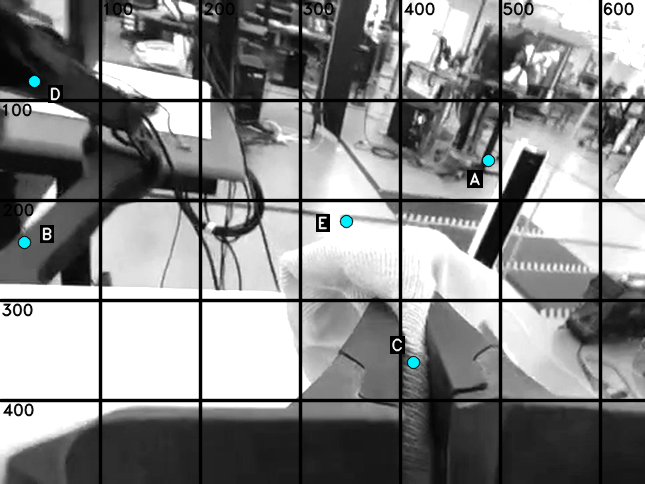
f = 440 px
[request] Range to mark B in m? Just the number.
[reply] 0.424
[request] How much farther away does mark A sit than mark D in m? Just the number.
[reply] 3.952
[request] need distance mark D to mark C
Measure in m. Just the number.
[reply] 0.371
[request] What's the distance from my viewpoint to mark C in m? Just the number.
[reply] 0.079
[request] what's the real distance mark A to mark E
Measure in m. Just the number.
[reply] 2.222
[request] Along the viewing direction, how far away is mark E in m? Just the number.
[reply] 2.811
